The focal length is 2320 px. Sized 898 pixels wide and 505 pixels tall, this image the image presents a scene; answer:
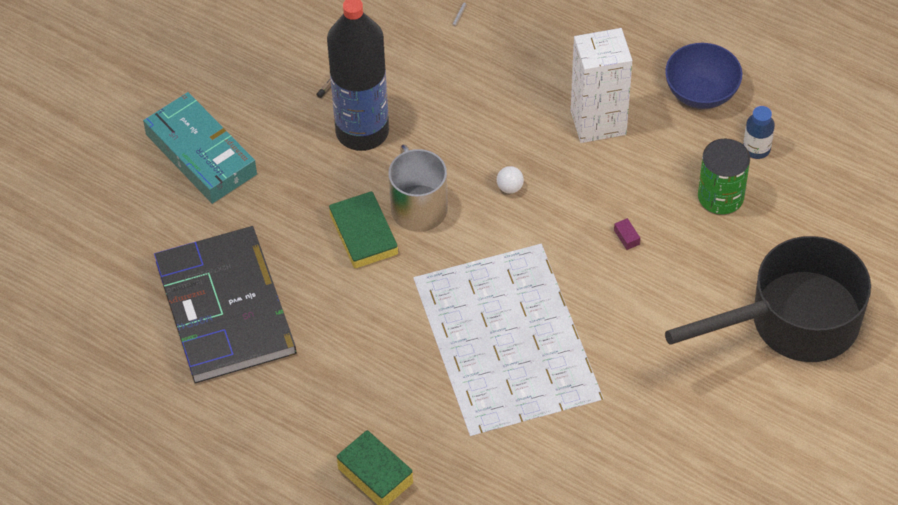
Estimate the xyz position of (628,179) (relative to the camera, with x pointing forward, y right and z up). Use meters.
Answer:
(3.710, 0.287, 0.117)

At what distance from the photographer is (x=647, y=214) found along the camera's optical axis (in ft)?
12.045

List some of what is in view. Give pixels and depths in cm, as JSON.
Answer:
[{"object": "ball", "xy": [510, 179], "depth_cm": 366.5}, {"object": "block", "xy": [626, 233], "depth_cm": 362.7}]

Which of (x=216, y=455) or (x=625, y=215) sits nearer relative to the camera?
(x=216, y=455)

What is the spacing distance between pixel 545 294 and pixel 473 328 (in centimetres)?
12.8

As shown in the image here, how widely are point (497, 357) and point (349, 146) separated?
463 millimetres

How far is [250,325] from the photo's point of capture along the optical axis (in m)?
3.537

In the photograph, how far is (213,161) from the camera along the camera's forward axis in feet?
12.114

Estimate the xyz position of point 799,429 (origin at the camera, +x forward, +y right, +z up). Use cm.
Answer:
(344.7, 52.1, -26.3)

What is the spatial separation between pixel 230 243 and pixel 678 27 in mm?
853

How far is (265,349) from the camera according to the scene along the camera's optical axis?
3513 mm

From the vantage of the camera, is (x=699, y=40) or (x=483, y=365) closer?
(x=483, y=365)

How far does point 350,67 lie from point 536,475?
2.277ft

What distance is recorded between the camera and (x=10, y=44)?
12.751 ft

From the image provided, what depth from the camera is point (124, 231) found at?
3.669 m

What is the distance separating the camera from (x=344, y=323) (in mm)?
3565

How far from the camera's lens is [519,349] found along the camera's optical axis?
3533mm
